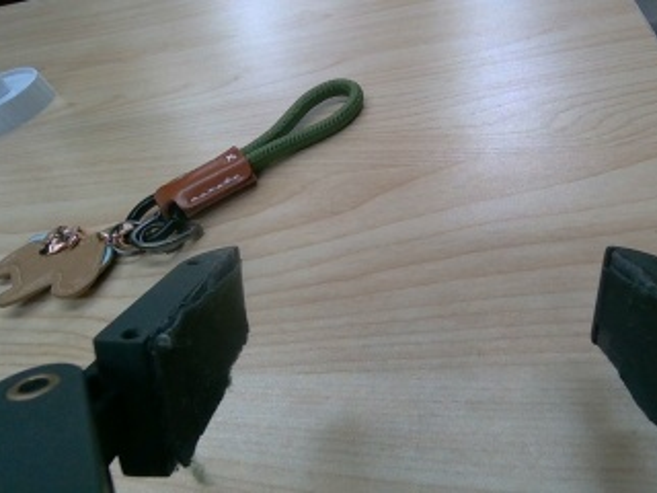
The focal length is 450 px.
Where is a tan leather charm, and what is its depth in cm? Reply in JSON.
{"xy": [222, 177], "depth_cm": 18.1}
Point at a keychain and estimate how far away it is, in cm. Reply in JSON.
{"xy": [64, 257], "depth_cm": 18.0}
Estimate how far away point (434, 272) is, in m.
0.142
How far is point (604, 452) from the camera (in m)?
0.100
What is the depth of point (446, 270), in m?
0.141
